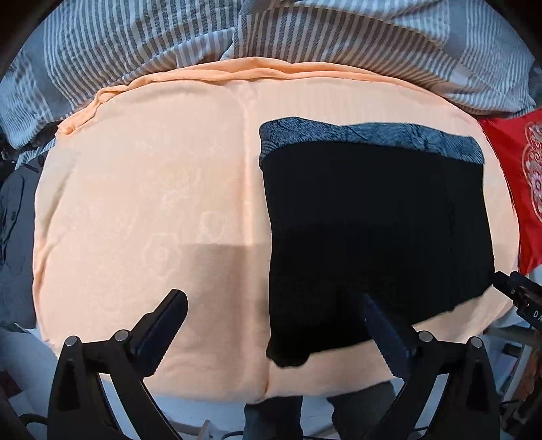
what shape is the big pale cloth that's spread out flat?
it's roughly rectangular with rounded corners.
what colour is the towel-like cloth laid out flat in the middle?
it's a light peach colour.
What's the range from the camera to the spot at (152, 203)? I need it in inches. Number only.
8.2
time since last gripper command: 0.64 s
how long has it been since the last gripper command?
0.64 s
Tell me the distance from the viewpoint to the spot at pixel (436, 330). I need it in inches. Number only.
7.7
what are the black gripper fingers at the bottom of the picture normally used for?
they're used for grabbing and holding things.
